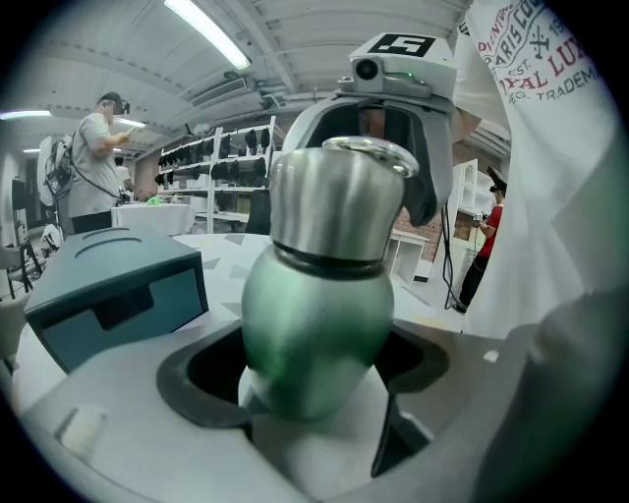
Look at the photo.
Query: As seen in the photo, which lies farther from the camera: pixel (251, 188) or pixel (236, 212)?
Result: I'd go with pixel (236, 212).
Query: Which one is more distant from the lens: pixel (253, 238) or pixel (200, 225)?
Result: Looks like pixel (200, 225).
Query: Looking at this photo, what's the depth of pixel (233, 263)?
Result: 0.27 m or so.
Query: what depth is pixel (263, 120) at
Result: About 2.19 m.
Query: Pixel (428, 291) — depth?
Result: The depth is 1.86 m.
